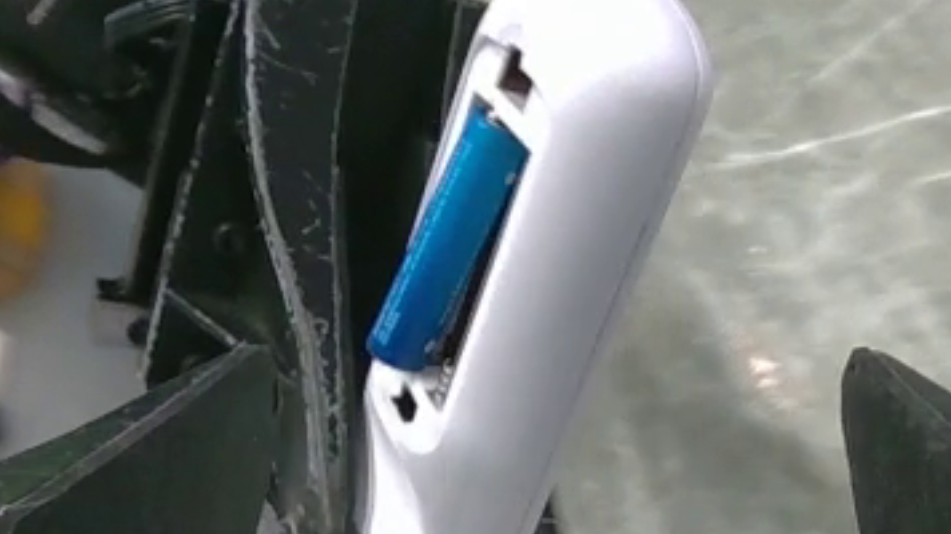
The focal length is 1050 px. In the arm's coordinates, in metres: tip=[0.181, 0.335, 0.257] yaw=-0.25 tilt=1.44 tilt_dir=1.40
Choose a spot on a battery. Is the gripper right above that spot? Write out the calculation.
Battery: pixel (452, 241)
Going straight down, the gripper lands at: (556, 373)
Gap right in the image: about -0.014 m
Gap up in the image: about 0.022 m
Image right, in the arm's axes = (cos(yaw), sin(yaw)) = (cos(-0.25), sin(-0.25)) = (0.969, -0.247)
Image up, in the arm's axes = (-sin(yaw), cos(yaw)) = (0.247, 0.969)
Move = gap right * image right + gap up * image up = -0.014 * (0.969, -0.247) + 0.022 * (0.247, 0.969) = (-0.008, 0.025) m
Target = tip + move = (0.181, 0.335) + (-0.008, 0.025) = (0.173, 0.360) m
Distance to move = sqrt((-0.008)^2 + 0.025^2) = 0.026 m
Lined up (within 0.02 m)? 0.026 >= 0.02, so no
